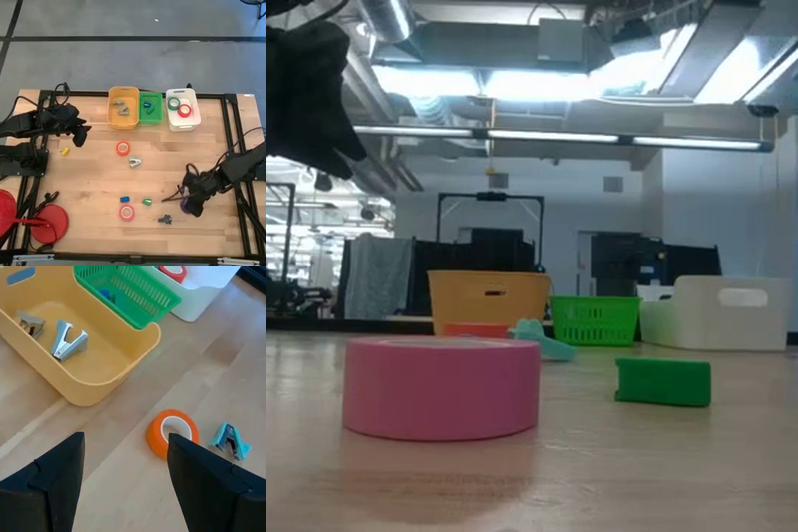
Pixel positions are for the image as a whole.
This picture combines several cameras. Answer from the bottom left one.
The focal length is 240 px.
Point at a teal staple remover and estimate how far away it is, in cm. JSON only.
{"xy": [231, 441], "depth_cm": 32.4}
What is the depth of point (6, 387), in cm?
30.3
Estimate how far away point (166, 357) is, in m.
0.390
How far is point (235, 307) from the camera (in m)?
0.508
